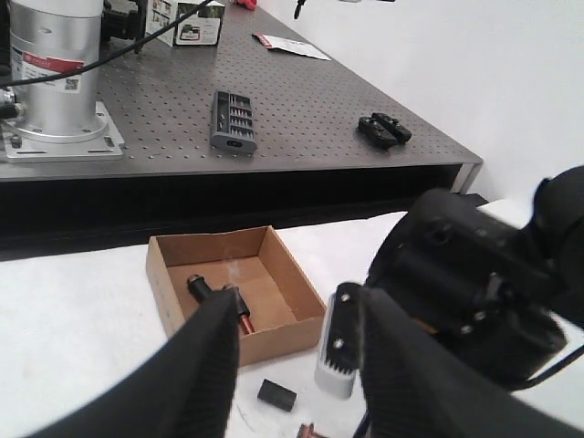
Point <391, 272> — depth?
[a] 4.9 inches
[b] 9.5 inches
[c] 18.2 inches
[b]
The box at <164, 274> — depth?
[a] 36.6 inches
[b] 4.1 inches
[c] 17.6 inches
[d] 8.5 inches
[c]
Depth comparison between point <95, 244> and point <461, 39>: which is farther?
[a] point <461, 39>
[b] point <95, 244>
[a]
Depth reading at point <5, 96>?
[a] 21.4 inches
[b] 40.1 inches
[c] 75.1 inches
[a]
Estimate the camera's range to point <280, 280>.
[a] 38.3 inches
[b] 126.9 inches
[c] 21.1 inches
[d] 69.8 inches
[c]
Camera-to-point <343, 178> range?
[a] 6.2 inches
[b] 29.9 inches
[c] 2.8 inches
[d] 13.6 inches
[b]
